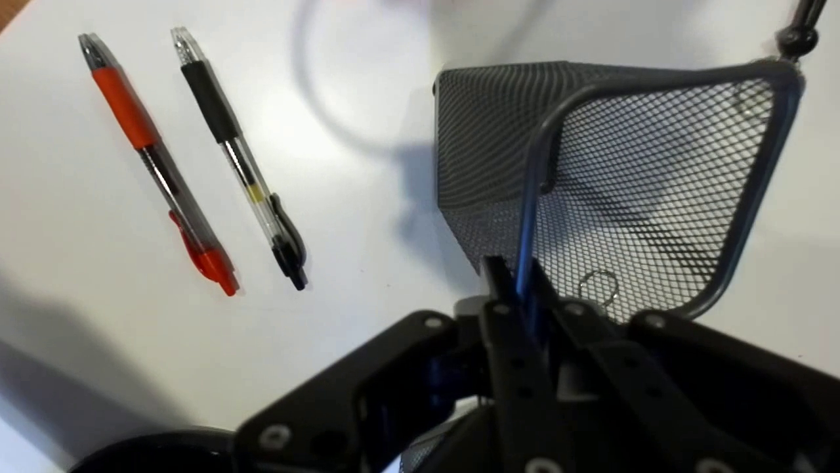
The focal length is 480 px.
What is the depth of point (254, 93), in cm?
24.1
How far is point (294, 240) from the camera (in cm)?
26.5
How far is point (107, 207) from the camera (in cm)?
25.5
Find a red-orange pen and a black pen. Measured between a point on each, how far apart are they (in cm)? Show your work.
Red-orange pen: at (185, 214), depth ~ 25.2 cm
Black pen: at (284, 240), depth ~ 26.2 cm
Offset across the image ~ 5.1 cm
Depth offset = 26.2 - 25.2 = 1.0 cm
Distance = sqrt(offset across the image**2 + depth offset**2) = sqrt(5.1**2 + 1.0**2) = 5.2 cm
